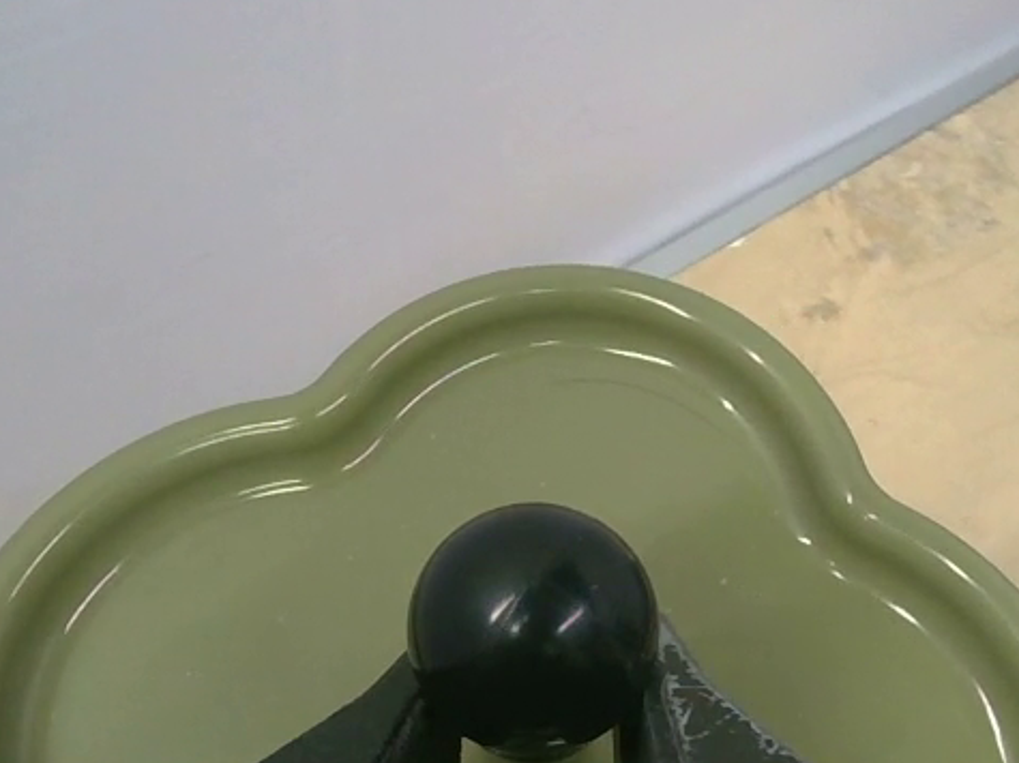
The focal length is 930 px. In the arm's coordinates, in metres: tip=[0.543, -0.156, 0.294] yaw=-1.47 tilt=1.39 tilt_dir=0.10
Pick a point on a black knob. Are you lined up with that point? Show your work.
Black knob: pixel (535, 614)
Going straight down, the gripper lands at: (555, 629)
Offset right in the image ≈ -0.002 m
Offset up in the image ≈ -0.017 m
Image right, in the arm's axes = (cos(yaw), sin(yaw)) = (cos(-1.47), sin(-1.47)) = (0.101, -0.995)
Image up, in the arm's axes = (-sin(yaw), cos(yaw)) = (0.995, 0.101)
Move = offset right × image right + offset up × image up = -0.002 × (0.101, -0.995) + (-0.017) × (0.995, 0.101) = (-0.017, 0.000) m
Goal = tip + move = (0.543, -0.156) + (-0.017, 0.000) = (0.526, -0.156) m
Length of the move = √((-0.017)² + 0.000²) = 0.017 m
Lined up (within 0.02 m)? 0.017 < 0.02, so yes
